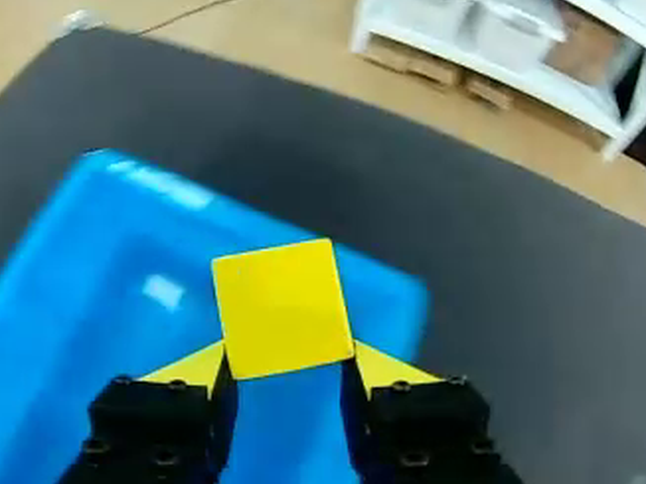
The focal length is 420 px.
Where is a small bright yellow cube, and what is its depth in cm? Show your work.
Pixel: (279, 297)
Endpoints: (222, 320), (343, 298)
Apparent span = √((343 - 222)² + (320 - 298)²) = 123 px
Real span ≈ 3.3 cm
Depth = focal length × real span / apparent span = 420 × 3.3 / 123 = 11.3 cm
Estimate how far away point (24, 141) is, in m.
0.28
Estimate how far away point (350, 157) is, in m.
0.29
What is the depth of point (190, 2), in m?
1.59
